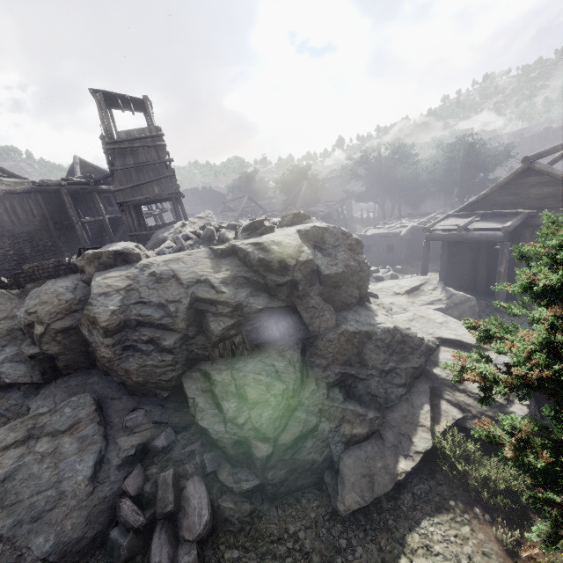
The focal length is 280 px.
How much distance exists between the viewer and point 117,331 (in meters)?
8.91

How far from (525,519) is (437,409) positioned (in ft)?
9.64

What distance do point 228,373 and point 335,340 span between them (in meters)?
3.68

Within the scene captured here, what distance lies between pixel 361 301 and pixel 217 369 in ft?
23.4

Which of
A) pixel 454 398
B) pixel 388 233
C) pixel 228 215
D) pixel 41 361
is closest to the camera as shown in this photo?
pixel 454 398

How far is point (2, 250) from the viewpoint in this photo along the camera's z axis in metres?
16.8

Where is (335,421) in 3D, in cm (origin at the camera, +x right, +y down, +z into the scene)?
(159, 414, 830)

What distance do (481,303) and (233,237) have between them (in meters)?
15.2

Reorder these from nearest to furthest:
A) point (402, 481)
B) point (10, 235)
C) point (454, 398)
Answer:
point (402, 481) < point (454, 398) < point (10, 235)

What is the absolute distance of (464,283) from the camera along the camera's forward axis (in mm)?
19250

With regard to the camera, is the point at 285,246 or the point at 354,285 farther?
the point at 354,285

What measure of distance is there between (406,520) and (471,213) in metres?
17.4

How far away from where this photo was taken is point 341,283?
35.8ft

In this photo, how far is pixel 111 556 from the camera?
270 inches

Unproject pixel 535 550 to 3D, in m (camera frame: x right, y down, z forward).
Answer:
(4.29, 4.54, 4.76)

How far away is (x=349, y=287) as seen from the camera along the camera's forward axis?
37.3ft

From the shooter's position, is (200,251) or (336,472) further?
(200,251)

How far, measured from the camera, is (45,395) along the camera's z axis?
384 inches

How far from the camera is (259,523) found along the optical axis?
7176 mm

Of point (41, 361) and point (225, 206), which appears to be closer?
point (41, 361)

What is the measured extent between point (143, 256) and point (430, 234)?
1677cm

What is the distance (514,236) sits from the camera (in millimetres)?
16125

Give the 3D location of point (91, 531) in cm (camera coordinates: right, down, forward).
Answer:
(-480, 634, 713)
